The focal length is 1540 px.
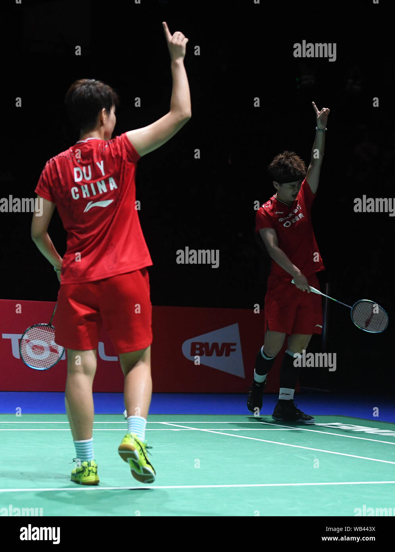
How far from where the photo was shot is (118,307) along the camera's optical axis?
19.9 feet

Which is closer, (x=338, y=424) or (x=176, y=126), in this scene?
(x=176, y=126)

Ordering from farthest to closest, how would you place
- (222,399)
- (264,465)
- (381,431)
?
(222,399), (381,431), (264,465)

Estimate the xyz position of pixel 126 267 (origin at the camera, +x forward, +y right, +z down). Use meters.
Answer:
(6.07, -0.28, -0.04)

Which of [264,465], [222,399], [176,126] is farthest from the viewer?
[222,399]

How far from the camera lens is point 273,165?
1155 centimetres

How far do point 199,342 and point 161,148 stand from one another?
7.85 m

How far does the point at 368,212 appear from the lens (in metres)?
25.6

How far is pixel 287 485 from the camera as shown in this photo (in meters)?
6.51

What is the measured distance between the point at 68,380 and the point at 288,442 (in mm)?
3606

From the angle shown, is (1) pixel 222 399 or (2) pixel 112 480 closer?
(2) pixel 112 480

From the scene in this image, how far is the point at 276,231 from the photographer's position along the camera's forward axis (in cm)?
1178

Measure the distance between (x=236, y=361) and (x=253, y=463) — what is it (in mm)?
10072

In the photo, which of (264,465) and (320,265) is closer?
(264,465)

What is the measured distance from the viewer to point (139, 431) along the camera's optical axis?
225 inches

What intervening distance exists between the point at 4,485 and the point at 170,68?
19945mm

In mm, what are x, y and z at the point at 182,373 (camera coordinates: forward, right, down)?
(17406, -171, 1104)

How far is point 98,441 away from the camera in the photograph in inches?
366

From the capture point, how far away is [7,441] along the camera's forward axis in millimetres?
9086

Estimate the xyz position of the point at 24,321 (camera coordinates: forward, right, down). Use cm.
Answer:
(1648, -186, 49)

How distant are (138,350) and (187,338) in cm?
1147

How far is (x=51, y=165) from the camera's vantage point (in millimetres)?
6363

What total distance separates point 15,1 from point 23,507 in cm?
1901
